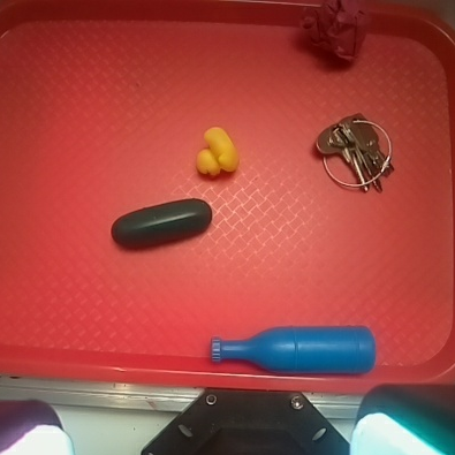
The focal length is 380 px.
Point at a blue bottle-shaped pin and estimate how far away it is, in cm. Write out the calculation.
Pixel: (297, 348)
Endpoints: (211, 350), (374, 350)
Span in pixels = 374 − 211 = 163 px
Actual span ≈ 12.0 cm
Distance from the camera = focal length × actual span ÷ span in pixels = 380 × 12.0 ÷ 163 = 28.0 cm
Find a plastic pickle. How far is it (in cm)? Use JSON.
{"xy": [160, 222], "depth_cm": 29.5}
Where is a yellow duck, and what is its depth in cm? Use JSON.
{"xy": [217, 152], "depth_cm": 30.4}
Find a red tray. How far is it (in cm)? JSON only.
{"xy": [57, 138], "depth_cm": 32.0}
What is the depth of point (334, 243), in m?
0.31
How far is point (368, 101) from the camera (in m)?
0.32
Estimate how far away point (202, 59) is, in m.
0.32
